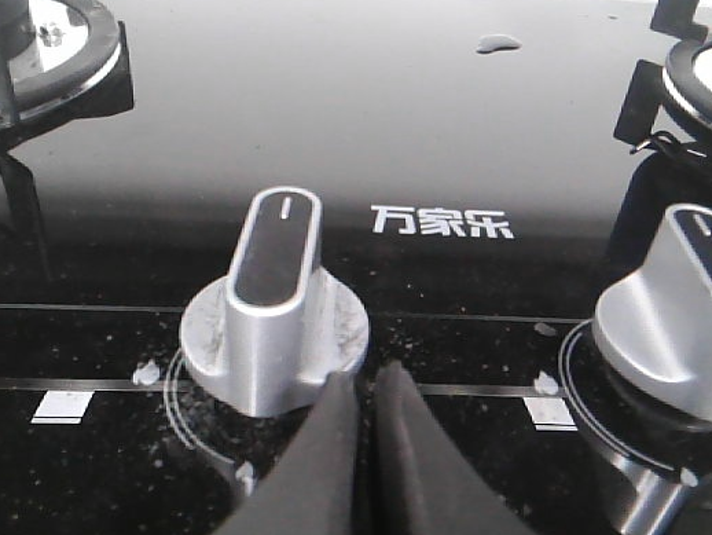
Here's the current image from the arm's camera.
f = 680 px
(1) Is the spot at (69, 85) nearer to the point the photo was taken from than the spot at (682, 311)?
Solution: nope
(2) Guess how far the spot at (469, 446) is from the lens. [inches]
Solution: 6.2 inches
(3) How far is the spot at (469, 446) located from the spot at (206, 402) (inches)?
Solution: 2.4 inches
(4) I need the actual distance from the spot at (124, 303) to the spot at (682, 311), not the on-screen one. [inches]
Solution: 5.5 inches
